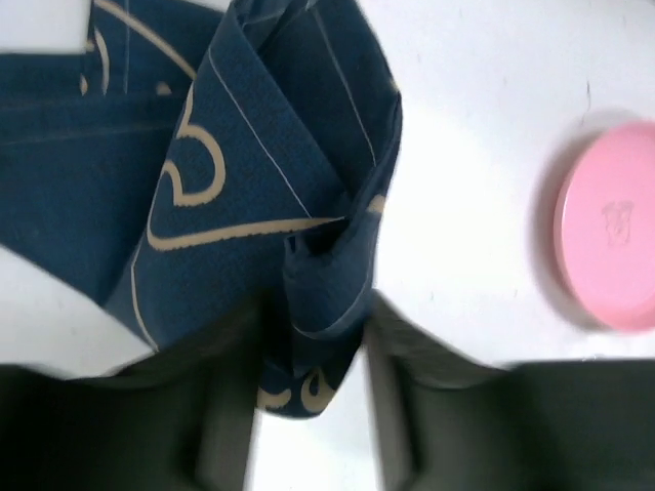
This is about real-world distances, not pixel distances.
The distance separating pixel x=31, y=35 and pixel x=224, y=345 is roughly 0.264 m.
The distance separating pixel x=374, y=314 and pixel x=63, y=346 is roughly 0.233 m.
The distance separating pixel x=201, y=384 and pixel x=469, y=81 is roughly 0.340 m.
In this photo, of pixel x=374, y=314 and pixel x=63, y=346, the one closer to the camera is pixel x=374, y=314.
